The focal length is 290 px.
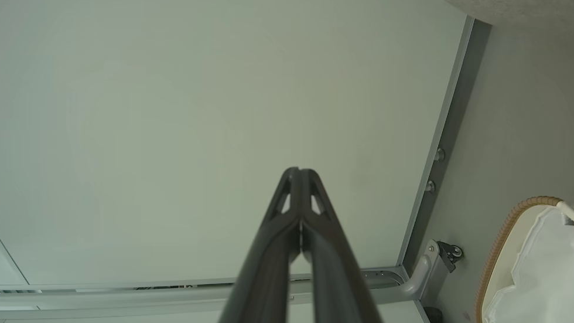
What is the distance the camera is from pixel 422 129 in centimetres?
68.6

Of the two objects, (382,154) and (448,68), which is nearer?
(448,68)

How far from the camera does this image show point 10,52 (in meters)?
0.517

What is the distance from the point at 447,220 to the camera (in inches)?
30.71

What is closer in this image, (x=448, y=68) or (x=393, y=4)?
(x=393, y=4)

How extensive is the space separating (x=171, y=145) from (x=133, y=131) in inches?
3.28

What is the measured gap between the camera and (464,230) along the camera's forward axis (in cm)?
70.9

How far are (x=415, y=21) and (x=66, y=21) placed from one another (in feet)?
2.177

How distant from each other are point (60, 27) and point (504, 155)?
35.28 inches

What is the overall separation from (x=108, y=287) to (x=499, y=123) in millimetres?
1116

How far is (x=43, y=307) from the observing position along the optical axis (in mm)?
746

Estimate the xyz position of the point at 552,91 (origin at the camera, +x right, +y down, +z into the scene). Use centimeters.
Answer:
(45.3, -12.0, 46.5)

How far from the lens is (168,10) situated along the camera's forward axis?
0.520 metres

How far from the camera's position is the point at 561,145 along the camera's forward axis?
17.86 inches

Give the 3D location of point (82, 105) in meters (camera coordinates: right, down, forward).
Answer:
(-0.418, -0.115, 0.581)

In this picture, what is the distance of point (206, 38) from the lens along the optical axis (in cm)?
55.2

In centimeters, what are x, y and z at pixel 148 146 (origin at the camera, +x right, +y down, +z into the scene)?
(-30.9, -3.3, 64.4)

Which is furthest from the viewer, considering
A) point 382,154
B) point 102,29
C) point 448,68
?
point 382,154

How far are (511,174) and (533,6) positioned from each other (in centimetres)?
48.2

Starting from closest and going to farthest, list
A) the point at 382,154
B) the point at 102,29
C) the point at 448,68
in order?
the point at 102,29
the point at 448,68
the point at 382,154

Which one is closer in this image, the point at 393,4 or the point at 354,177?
the point at 393,4

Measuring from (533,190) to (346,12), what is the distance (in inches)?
19.03

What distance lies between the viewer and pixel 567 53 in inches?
17.08
